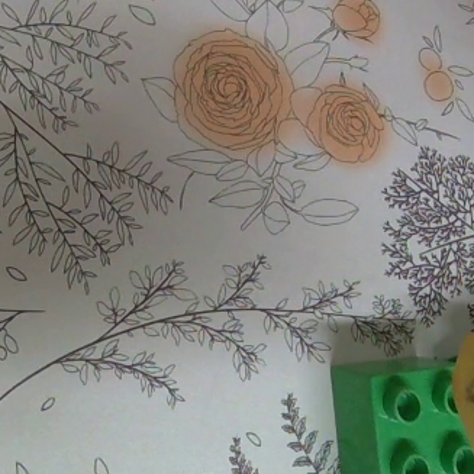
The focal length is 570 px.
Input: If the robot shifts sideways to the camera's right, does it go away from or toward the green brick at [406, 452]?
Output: Toward
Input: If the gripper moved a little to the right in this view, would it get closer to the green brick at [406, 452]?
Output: Yes
